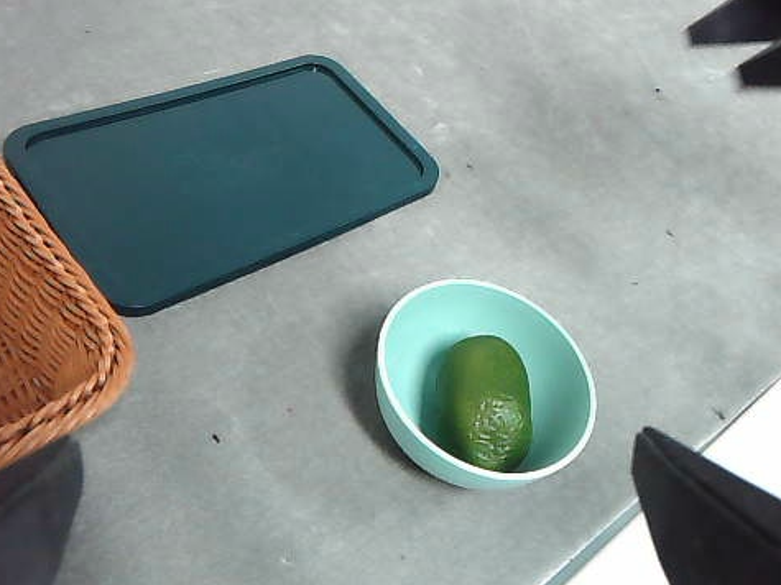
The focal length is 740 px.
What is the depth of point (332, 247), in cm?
48.8
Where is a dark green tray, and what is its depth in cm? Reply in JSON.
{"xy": [175, 191], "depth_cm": 48.1}
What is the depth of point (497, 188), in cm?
56.3
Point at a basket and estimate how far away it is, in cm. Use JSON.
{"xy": [10, 354], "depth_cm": 38.1}
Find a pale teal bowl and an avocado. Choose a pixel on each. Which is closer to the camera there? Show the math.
Pale teal bowl: at (438, 314), depth ≈ 43.4 cm
Avocado: at (482, 380), depth ≈ 39.1 cm
Comparison: 39.1 < 43.4
Closer to the camera: avocado
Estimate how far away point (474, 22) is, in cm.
70.5
